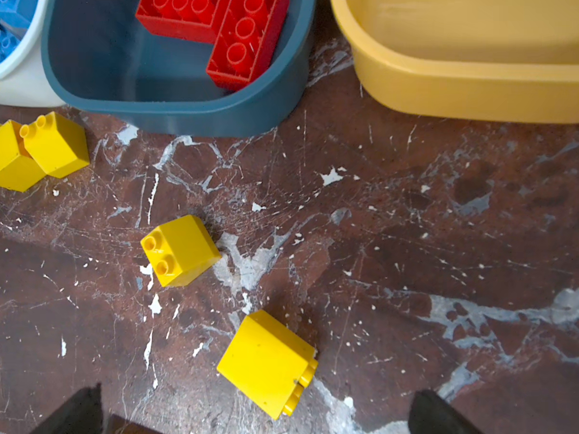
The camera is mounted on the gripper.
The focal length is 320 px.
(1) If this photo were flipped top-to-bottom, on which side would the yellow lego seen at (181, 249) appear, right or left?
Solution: left
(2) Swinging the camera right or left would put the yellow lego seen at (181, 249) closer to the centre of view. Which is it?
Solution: left
